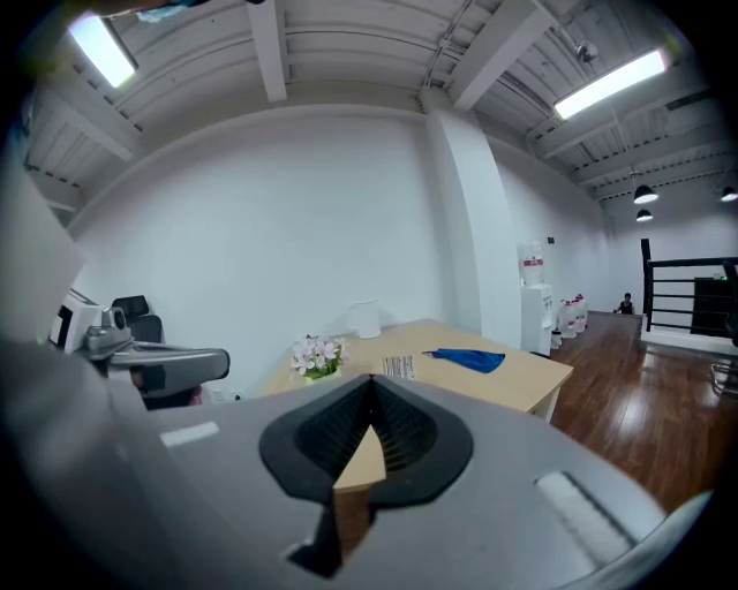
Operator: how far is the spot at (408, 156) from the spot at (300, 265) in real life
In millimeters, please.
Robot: 1271 millimeters
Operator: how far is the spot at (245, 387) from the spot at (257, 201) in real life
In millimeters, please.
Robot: 1391 millimeters
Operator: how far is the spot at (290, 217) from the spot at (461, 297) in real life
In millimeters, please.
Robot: 1421 millimeters
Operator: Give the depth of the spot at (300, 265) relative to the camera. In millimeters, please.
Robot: Around 1122 millimeters.
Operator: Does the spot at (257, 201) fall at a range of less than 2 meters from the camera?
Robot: yes
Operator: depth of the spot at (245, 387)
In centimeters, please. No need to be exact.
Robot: It's 105 centimeters away.
